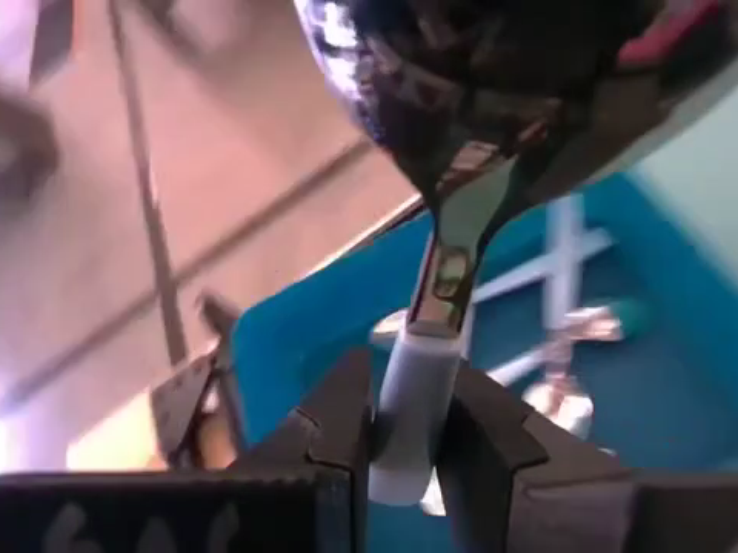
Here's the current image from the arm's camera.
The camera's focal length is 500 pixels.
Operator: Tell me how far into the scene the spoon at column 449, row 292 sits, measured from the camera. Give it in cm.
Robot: 7.8 centimeters
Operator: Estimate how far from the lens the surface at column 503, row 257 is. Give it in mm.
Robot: 349 millimeters
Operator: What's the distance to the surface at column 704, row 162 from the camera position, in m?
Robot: 0.322 meters
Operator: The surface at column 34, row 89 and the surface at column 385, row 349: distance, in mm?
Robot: 3565 millimeters
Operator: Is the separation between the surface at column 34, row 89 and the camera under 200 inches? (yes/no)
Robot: yes
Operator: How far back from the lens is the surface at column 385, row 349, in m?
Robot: 0.347 meters
